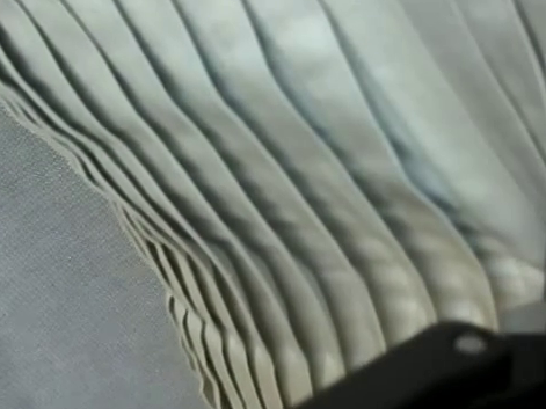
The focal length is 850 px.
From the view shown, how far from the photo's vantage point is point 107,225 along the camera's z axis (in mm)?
390

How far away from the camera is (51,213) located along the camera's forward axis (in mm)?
386

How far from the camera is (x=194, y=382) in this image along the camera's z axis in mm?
432

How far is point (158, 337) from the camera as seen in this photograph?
0.42 meters

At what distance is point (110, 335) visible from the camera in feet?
1.36
